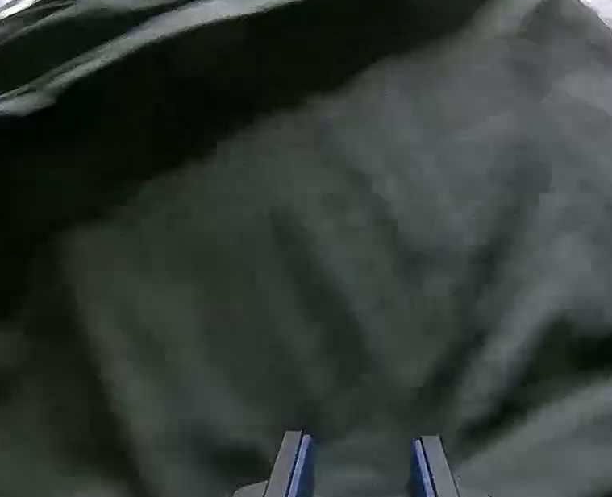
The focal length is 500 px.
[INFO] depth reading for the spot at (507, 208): 0.15 meters.
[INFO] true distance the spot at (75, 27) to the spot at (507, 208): 0.17 meters.
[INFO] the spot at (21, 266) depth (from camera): 0.14 meters.
